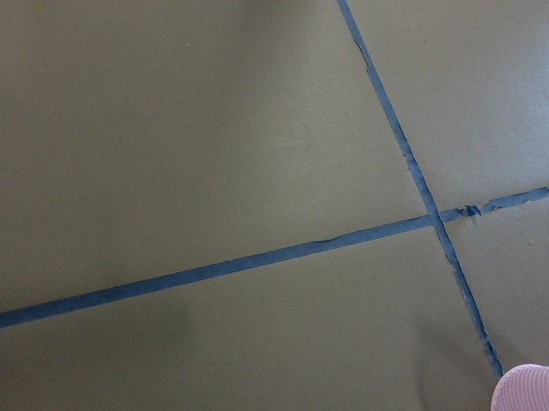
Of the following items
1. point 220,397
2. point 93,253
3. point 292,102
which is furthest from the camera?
point 292,102

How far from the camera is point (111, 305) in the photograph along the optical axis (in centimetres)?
28.3

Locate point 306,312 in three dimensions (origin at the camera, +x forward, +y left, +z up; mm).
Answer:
(302, -24, -80)

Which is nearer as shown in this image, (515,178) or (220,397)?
(220,397)

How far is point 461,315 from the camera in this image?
321mm

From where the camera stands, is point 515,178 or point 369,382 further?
point 515,178

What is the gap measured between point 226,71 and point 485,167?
0.846ft

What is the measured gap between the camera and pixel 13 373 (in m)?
0.259

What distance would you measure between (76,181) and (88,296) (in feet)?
0.300

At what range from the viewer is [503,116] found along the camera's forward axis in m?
0.401

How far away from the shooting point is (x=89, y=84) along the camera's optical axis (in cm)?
34.2

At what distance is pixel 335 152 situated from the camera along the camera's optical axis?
1.167ft

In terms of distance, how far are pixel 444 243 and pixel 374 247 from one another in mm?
64

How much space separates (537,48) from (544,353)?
331 millimetres

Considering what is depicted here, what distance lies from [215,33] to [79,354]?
29.9 centimetres

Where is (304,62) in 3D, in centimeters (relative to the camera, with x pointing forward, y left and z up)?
(38.6, -2.9, 14.1)

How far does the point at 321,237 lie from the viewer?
32.5 centimetres

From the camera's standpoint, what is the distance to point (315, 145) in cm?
35.5

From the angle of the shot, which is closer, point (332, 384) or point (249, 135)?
point (332, 384)

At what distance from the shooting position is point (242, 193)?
0.329 m

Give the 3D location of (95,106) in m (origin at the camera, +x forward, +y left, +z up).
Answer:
(0.336, 0.151, 0.085)

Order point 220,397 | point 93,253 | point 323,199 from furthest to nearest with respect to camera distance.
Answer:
point 323,199, point 93,253, point 220,397

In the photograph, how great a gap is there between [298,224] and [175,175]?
0.108 metres
